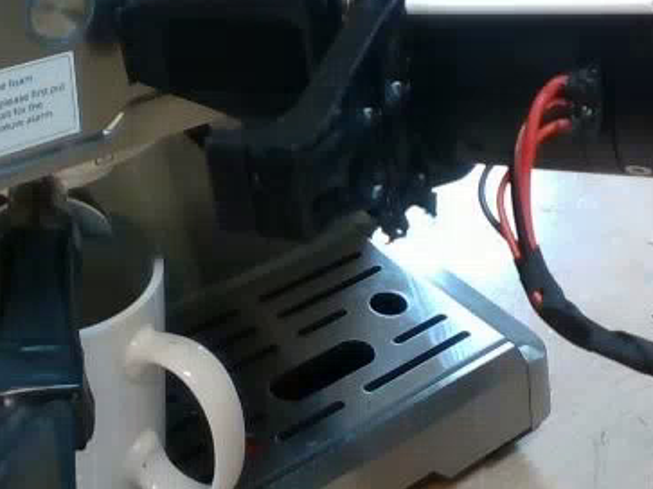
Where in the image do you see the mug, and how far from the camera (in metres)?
(125,365), 0.374 metres

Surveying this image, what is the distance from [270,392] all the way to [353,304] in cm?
7.3

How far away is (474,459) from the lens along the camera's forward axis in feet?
1.647

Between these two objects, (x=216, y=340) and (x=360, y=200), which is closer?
(x=360, y=200)

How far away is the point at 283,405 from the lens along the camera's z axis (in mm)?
469

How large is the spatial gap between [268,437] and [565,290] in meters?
0.258

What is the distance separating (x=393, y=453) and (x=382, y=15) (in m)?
0.277

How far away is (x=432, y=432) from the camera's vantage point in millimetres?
476

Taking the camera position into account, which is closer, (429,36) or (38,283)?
(429,36)

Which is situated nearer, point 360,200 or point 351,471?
point 360,200

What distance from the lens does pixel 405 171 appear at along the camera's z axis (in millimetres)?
244

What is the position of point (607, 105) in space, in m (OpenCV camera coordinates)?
(0.058, -0.029, 0.227)

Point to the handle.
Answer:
[196, 425]

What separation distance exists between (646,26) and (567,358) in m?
0.400

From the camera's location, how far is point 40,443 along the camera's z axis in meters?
0.111

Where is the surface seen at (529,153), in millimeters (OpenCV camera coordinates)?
(42, -19, 224)

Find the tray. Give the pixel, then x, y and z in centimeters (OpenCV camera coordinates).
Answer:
[457, 382], at (5.9, 6.2, 48.9)

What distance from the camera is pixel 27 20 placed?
0.886ft

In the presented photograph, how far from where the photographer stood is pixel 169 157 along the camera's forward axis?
46.5cm

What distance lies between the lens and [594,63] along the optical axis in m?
0.222
